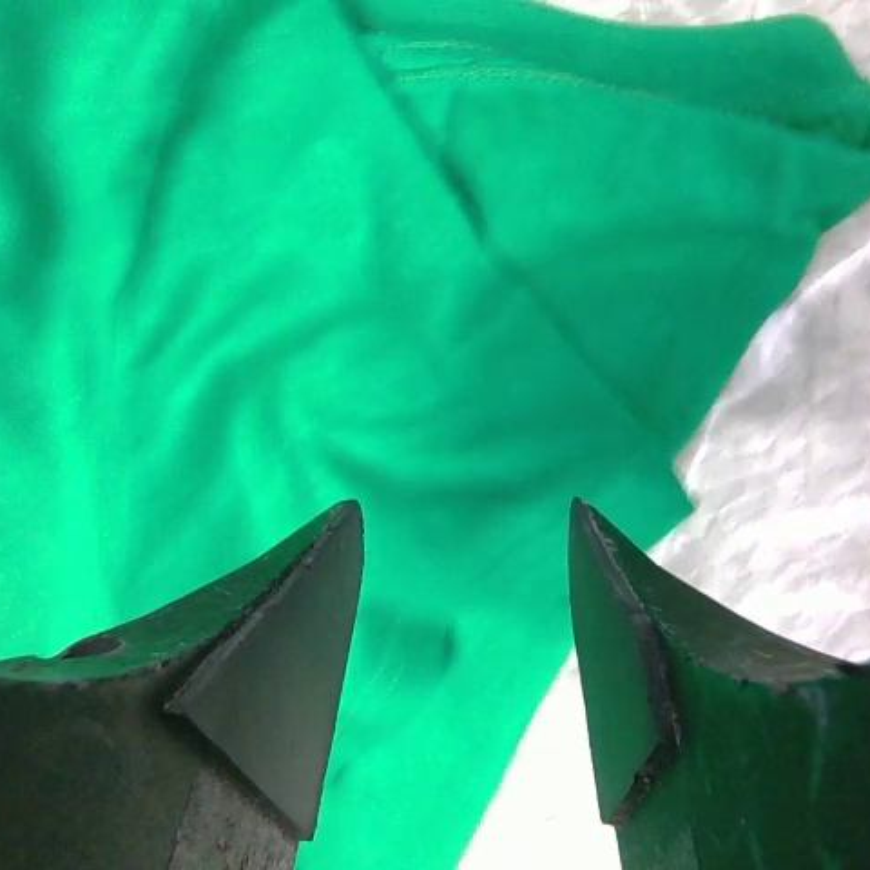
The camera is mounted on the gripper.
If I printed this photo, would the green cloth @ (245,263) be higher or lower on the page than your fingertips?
The green cloth @ (245,263) is higher in the photo.
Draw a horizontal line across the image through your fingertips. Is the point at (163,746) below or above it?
The point at (163,746) appears below the fingertips in the image.
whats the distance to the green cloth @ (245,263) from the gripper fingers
The gap is 3.3 in.
